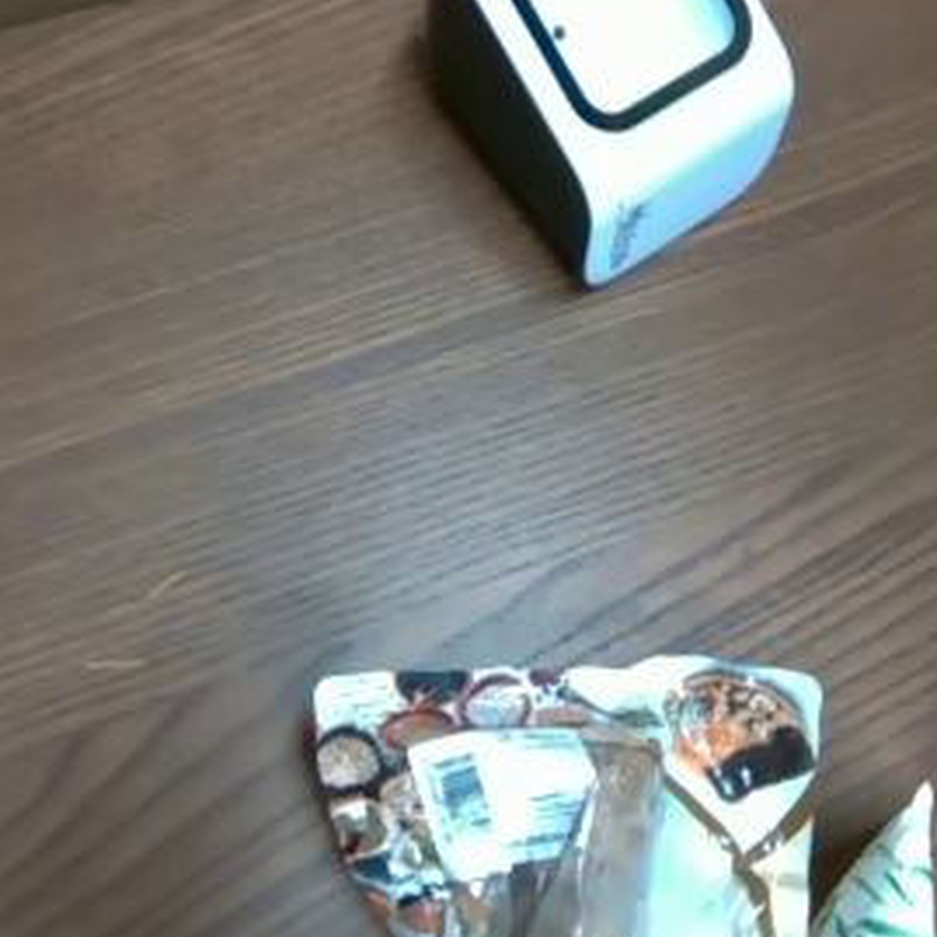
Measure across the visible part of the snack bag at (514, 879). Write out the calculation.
True size ≈ 13.1 cm
Endpoints: (357, 879), (806, 879)
Apparent size = 806 - 357 = 449 px
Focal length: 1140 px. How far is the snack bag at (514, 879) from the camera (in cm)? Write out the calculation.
Distance from the camera = focal length × true size / apparent size = 1140 × 13.1 / 449 = 33.3 cm
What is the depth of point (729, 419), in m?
0.40
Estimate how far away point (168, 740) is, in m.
0.35
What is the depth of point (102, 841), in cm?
34.1
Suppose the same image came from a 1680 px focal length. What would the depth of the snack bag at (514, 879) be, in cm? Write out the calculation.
Distance from the camera = focal length × true size / apparent size = 1680 × 13.1 / 449 = 49.0 cm
